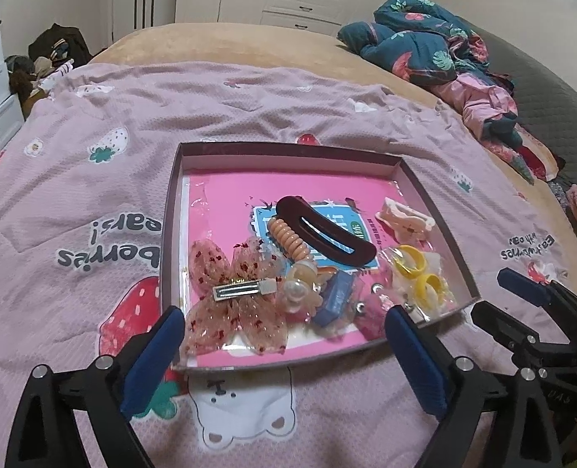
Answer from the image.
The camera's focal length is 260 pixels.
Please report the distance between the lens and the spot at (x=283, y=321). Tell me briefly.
The z-distance from the camera to the spot at (x=283, y=321) is 18.7 cm.

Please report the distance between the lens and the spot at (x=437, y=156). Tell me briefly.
The z-distance from the camera to the spot at (x=437, y=156) is 40.6 cm.

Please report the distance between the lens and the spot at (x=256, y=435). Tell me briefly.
The z-distance from the camera to the spot at (x=256, y=435) is 14.2 cm.

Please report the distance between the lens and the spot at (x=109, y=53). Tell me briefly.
The z-distance from the camera to the spot at (x=109, y=53) is 59.2 cm.

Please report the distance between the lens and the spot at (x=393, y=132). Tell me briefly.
The z-distance from the camera to the spot at (x=393, y=132) is 44.4 cm.

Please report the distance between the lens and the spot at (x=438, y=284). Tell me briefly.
The z-distance from the camera to the spot at (x=438, y=284) is 22.4 cm.

